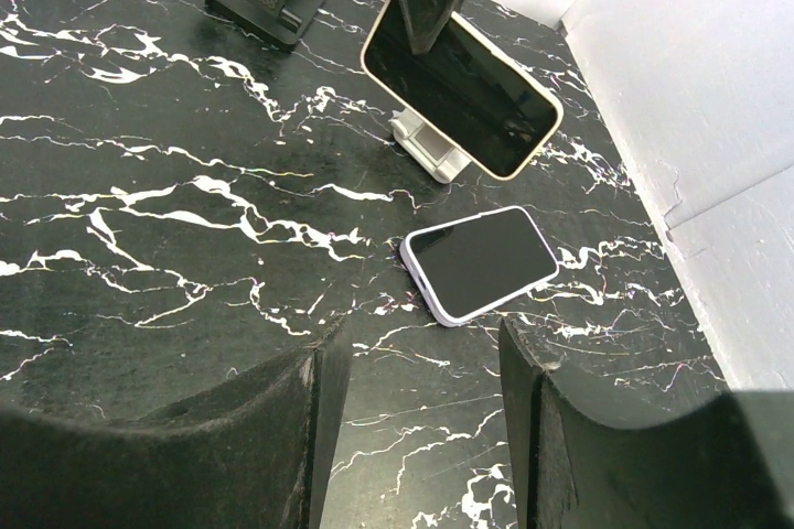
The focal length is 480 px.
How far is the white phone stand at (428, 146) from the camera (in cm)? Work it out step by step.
Actual size: about 7.1 cm
Edge pixels: (393, 114), (457, 173)
Size in pixels = sqrt((457 - 393)^2 + (173 - 114)^2) = 87 px
Distance = focal length * actual size / size in pixels = 480 * 7.1 / 87 = 39.2 cm
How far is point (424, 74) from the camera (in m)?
0.35
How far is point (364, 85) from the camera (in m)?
0.42
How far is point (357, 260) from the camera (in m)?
0.33
